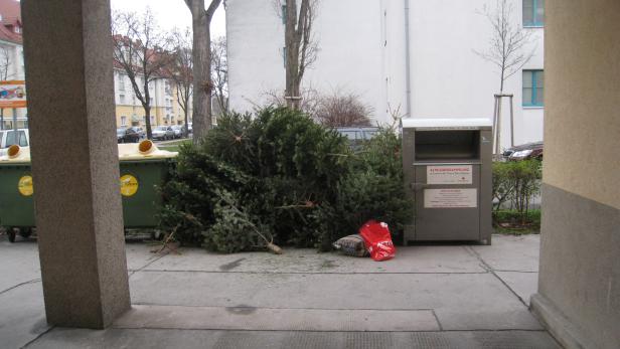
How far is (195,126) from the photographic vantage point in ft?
53.1

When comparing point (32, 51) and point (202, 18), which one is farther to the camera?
point (202, 18)

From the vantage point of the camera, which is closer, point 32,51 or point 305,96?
point 32,51

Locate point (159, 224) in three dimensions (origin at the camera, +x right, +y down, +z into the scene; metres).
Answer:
(-1.97, 0.66, 7.43)

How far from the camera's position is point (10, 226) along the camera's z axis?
810 centimetres

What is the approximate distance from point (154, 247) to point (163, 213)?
0.47 m

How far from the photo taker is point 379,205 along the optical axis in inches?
263

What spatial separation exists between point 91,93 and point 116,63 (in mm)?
51146

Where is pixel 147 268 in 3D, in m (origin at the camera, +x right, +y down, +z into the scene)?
(-1.83, 1.05, 6.38)

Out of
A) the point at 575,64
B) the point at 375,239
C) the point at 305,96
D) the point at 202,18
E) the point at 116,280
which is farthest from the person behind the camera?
the point at 305,96

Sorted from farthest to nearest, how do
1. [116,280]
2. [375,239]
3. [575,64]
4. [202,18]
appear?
1. [202,18]
2. [375,239]
3. [116,280]
4. [575,64]

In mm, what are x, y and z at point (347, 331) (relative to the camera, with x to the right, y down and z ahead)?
(284, 1183, 4277)

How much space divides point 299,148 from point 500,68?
16.9 meters

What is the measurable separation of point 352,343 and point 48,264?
7.86ft

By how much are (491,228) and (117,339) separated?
4.93 metres

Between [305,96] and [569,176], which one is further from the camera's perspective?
[305,96]

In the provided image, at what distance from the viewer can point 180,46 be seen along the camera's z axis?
46.2 meters

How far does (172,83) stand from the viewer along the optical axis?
63.9 meters

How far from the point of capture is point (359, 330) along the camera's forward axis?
4.29 m

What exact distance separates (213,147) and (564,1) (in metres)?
4.82

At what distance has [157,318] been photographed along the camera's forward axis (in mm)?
4633

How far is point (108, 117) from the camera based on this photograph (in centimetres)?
445

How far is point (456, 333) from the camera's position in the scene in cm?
421
